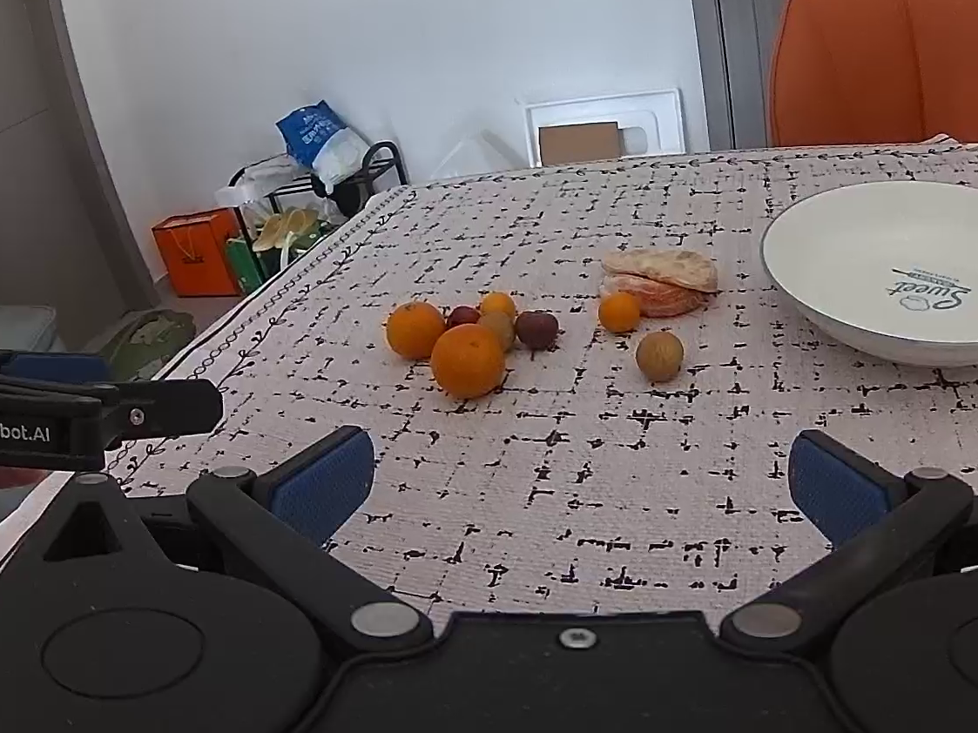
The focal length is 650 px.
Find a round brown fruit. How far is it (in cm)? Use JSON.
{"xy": [494, 320], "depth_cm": 38.9}
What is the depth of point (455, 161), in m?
1.866
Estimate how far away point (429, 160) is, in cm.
209.2
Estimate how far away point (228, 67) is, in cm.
207.8
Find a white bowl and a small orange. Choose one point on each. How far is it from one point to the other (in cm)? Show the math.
White bowl: pixel (924, 273), depth ≈ 37.6 cm
Small orange: pixel (469, 360), depth ≈ 34.9 cm
Gap in the image plane ≈ 28.5 cm
Depth gap = 37.6 − 34.9 = 2.7 cm
Distance = √(gap in the image plane² + depth gap²) = √(28.5² + 2.7²) = 28.6 cm
